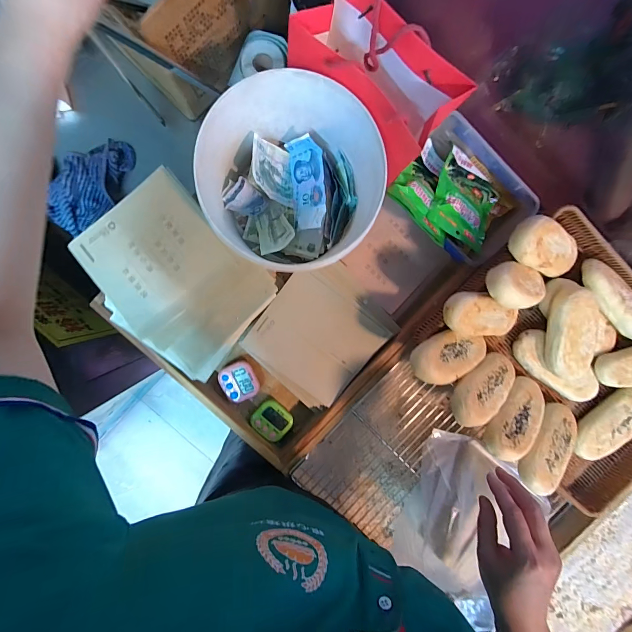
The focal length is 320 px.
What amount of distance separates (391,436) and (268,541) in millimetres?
385

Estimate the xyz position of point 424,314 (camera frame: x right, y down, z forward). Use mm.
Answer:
(179, -2, 543)

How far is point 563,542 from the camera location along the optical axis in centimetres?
59.8

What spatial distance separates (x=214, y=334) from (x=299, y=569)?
0.311 meters

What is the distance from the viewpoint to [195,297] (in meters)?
0.453

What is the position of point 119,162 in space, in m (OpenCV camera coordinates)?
(-0.319, -0.249, 0.515)

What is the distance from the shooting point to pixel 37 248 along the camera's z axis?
25.4cm

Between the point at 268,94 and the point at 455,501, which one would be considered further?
the point at 455,501

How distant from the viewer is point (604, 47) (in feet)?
3.024

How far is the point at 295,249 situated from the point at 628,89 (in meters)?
1.071

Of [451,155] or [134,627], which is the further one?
[451,155]

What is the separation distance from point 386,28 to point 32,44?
319mm

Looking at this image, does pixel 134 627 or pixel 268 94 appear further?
pixel 268 94

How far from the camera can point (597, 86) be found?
96.7 centimetres

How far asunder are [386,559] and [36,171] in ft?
1.397

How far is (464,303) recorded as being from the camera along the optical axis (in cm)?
43.1

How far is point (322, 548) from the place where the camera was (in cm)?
25.0

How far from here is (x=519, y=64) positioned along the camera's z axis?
1.646ft

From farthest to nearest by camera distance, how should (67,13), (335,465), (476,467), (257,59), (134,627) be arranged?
(335,465), (476,467), (257,59), (67,13), (134,627)

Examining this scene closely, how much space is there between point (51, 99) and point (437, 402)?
0.602m

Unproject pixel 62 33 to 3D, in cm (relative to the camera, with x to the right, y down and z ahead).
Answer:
(-17.5, -19.6, 21.7)

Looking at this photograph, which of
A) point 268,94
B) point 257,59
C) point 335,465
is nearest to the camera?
point 268,94

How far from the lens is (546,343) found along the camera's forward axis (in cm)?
50.2
